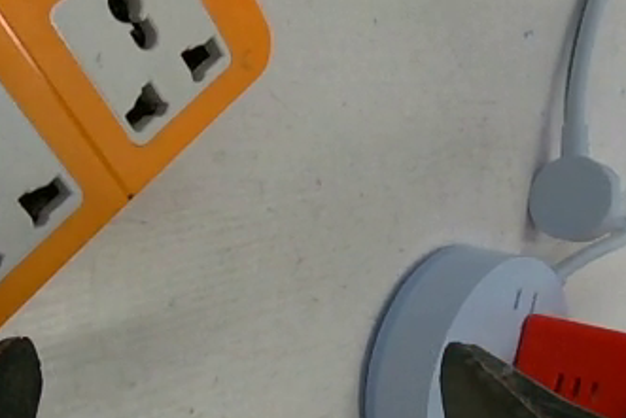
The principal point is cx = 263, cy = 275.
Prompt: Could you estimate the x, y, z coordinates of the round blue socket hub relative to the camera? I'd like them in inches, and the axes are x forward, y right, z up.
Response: (10.3, 2.9, -0.3)

